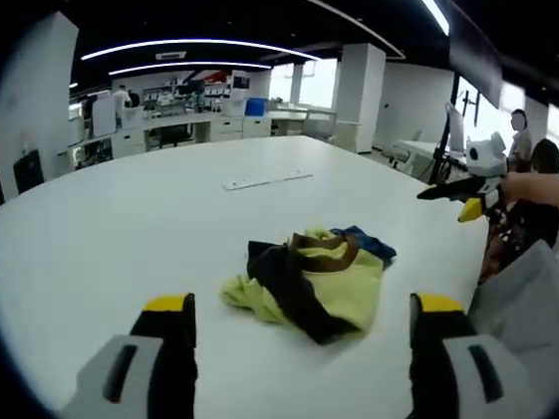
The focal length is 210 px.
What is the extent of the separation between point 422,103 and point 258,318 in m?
5.427

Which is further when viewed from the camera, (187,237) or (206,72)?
(206,72)

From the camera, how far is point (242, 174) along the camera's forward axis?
2.149 feet

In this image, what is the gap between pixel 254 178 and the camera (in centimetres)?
63.0

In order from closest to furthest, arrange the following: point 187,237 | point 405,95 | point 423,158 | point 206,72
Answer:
point 187,237, point 423,158, point 405,95, point 206,72

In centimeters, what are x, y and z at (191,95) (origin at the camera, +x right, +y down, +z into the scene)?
(-269.1, -336.6, 520.5)

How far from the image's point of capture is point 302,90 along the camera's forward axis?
18.982 feet

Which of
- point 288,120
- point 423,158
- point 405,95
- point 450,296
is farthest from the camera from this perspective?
point 405,95

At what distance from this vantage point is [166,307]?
8.8 centimetres

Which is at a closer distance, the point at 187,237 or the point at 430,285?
the point at 430,285

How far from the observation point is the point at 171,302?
9.2cm

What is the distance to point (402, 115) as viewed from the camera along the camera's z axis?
414.3cm

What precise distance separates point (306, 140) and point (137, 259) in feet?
3.695

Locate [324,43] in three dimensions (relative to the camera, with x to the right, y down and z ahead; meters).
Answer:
(0.992, -4.138, 3.924)

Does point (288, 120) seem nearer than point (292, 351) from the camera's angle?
No

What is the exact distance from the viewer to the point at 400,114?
4.178 m

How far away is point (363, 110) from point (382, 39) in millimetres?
1732

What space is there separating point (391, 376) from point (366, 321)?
0.266 ft

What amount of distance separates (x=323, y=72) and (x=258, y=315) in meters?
6.420

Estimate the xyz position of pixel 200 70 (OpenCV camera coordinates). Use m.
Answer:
(-2.789, -4.659, 5.607)

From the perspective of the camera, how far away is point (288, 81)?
5.926 meters

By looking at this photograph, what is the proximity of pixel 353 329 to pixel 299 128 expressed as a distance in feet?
10.566

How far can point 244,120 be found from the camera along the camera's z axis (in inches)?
93.92
